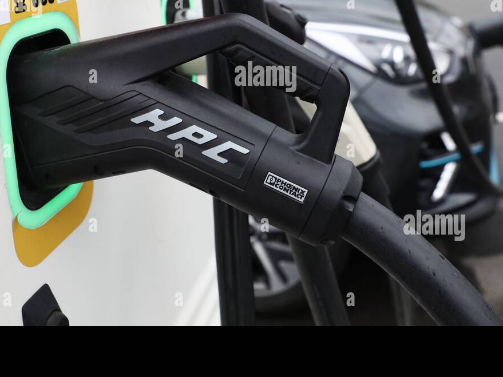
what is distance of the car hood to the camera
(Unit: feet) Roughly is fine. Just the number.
14
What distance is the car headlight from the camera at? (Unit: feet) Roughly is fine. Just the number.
12
